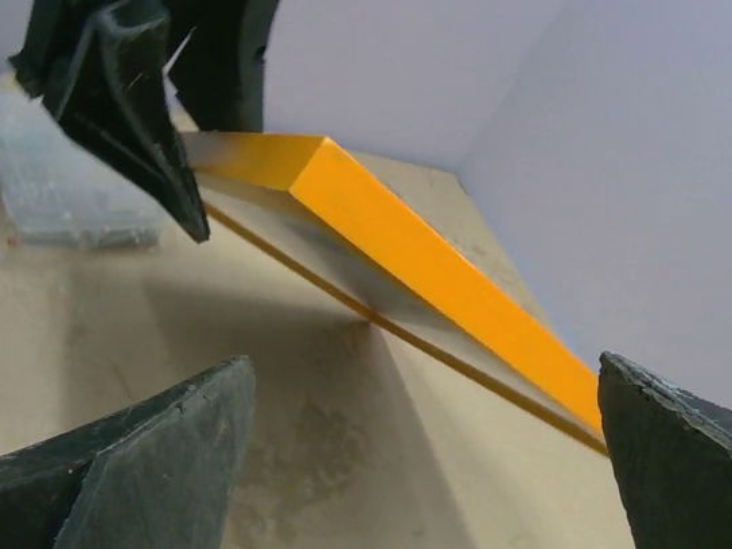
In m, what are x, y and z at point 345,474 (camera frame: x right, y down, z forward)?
(-0.017, 0.180, 0.533)

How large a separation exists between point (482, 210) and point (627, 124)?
1.018ft

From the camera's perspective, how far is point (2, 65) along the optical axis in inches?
29.45

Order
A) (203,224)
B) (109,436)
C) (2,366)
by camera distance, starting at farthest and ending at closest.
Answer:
(2,366)
(203,224)
(109,436)

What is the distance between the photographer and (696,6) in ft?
2.329

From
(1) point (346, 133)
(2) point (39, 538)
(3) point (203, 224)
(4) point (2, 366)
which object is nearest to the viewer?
(2) point (39, 538)

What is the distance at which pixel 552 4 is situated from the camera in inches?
35.70

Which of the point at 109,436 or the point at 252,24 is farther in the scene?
the point at 252,24

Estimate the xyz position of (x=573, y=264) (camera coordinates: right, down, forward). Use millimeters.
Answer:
(316, -15, 857)

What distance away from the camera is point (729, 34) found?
670 millimetres

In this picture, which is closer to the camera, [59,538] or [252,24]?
[59,538]

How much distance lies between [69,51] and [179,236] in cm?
45.9

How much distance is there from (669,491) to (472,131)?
1.016m

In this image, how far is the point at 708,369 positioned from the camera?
0.670 m

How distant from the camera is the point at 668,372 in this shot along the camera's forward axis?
0.714 m

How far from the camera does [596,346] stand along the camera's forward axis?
0.812 metres

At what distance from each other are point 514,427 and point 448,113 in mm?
576

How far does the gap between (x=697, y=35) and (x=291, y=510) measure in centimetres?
73.7

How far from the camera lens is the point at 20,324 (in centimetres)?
51.6

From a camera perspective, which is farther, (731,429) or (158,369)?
(158,369)

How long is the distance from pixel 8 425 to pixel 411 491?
0.329m

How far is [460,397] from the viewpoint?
0.666 m

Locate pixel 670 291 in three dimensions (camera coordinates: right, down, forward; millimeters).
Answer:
(396, 22, 718)
